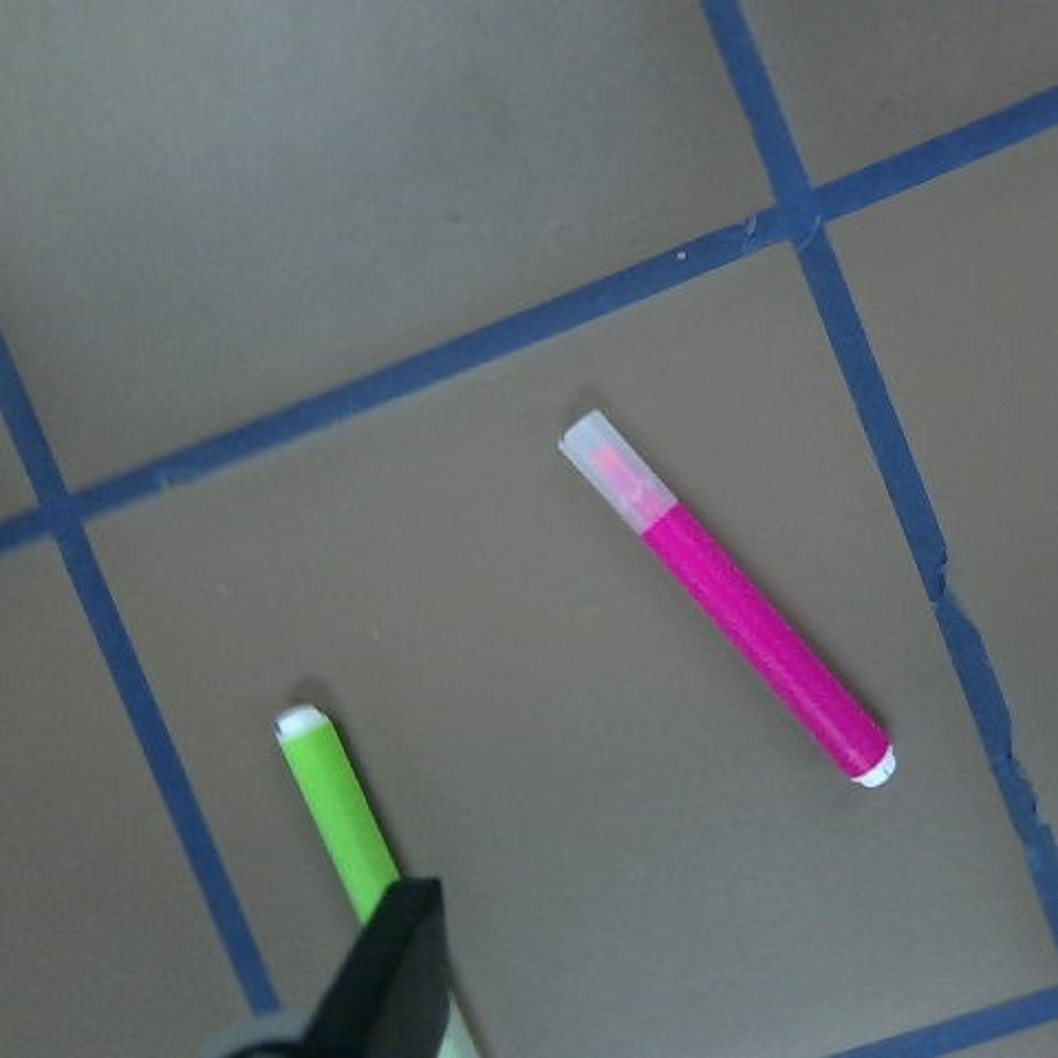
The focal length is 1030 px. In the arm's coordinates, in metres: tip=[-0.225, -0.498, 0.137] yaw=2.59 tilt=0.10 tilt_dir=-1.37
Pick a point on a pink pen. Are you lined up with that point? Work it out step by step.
Pink pen: pixel (843, 728)
Where the gripper would land: (749, 707)
Offset right in the picture ≈ 0.026 m
Offset up in the picture ≈ -0.004 m
Picture right, in the arm's axes = (cos(yaw), sin(yaw)) = (cos(2.59), sin(2.59)) = (-0.852, 0.524)
Picture up, in the arm's axes = (-sin(yaw), cos(yaw)) = (-0.524, -0.852)
Move = offset right × picture right + offset up × picture up = 0.026 × (-0.852, 0.524) + (-0.004) × (-0.524, -0.852) = (-0.020, 0.017) m
New position = tip + move = (-0.225, -0.498) + (-0.020, 0.017) = (-0.245, -0.481) m
Distance to move = √((-0.020)² + 0.017²) = 0.026 m
Lined up (within 0.02 m)? 0.026 ≥ 0.02, so no
